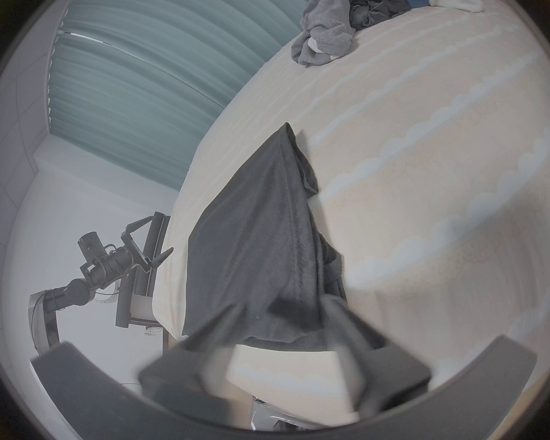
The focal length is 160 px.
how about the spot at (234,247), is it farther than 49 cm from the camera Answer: no
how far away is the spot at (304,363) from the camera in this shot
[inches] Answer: That's 3.7 in.
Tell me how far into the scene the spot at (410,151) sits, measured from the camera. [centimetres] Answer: Somewhere near 9.0 cm.
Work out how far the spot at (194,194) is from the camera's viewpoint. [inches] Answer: Estimated at 21.8 in.
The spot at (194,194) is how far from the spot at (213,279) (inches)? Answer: ~17.3 in
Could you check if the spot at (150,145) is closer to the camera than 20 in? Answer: no
